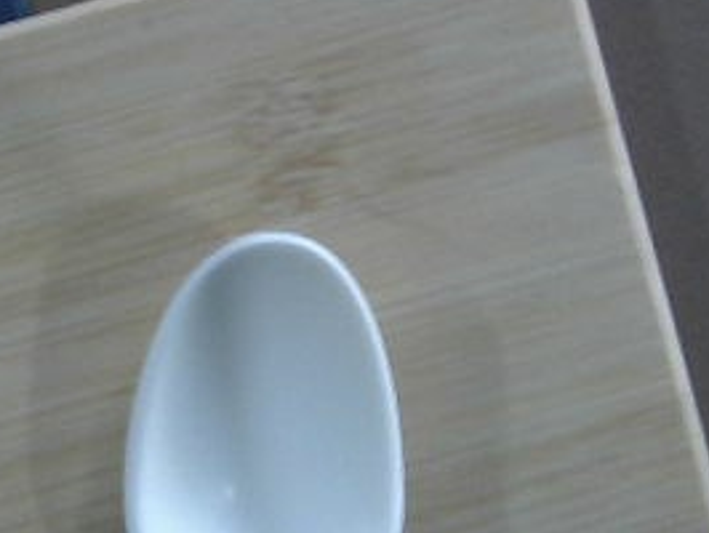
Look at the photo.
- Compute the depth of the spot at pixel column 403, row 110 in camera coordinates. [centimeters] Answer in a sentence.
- The spot at pixel column 403, row 110 has a depth from the camera of 16.3 centimeters.
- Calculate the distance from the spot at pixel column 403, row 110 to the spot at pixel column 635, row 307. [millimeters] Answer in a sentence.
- The segment joining the spot at pixel column 403, row 110 and the spot at pixel column 635, row 307 has a length of 40 millimeters.
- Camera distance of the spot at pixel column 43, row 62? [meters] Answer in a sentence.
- The range from the camera to the spot at pixel column 43, row 62 is 0.156 meters.
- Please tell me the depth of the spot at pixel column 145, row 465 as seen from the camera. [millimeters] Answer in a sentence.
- Along the camera's viewing axis, the spot at pixel column 145, row 465 is 147 millimeters out.
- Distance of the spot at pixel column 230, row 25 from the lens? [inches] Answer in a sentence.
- The depth of the spot at pixel column 230, row 25 is 6.3 inches.
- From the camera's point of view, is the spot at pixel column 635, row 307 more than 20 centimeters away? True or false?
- False
